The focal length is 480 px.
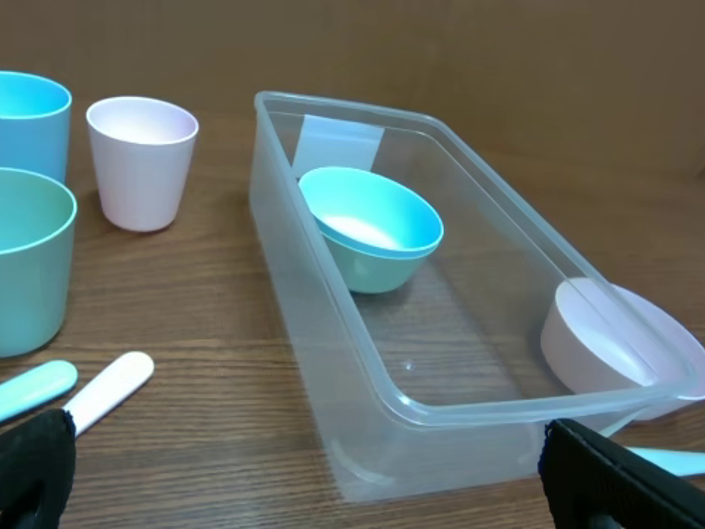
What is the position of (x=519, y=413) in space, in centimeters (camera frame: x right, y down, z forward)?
(6.7, 6.1, 19.9)

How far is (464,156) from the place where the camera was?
43.4cm

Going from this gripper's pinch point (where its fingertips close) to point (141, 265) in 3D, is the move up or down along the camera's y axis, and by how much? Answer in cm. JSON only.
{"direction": "up", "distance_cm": 3.4}

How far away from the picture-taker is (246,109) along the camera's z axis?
1.966ft

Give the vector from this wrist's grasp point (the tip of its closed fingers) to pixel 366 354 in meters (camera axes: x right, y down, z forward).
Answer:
(0.015, 0.004, 0.107)

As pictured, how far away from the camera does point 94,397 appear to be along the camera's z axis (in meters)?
0.24

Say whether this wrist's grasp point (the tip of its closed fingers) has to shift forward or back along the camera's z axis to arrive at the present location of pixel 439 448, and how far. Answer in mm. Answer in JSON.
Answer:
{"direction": "forward", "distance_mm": 124}

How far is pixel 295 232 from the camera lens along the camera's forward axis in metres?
0.29

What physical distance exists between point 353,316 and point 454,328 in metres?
0.19

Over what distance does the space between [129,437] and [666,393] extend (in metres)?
0.27

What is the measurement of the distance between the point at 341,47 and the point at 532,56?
0.912ft

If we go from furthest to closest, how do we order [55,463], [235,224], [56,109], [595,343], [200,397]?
[235,224] → [56,109] → [595,343] → [200,397] → [55,463]

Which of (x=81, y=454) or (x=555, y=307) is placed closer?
(x=81, y=454)

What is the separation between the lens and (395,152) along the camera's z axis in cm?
46.7

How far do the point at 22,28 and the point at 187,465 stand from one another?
49.2 cm

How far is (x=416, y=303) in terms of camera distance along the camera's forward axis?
400 millimetres

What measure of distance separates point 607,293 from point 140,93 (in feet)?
1.71

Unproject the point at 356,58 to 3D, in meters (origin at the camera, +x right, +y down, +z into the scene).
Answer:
(0.004, -0.260, 0.603)

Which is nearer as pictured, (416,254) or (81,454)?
(81,454)

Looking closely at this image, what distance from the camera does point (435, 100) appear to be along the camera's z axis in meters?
0.68

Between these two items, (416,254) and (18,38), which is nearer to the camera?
(416,254)

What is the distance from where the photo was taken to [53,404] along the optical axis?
0.23 metres

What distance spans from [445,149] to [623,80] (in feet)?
1.54

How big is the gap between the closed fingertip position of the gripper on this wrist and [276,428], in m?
0.19

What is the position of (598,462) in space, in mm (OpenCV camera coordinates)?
(40, 32, 80)

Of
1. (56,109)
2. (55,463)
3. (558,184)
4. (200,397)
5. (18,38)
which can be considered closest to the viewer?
(55,463)

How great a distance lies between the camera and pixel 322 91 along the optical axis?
2.028 feet
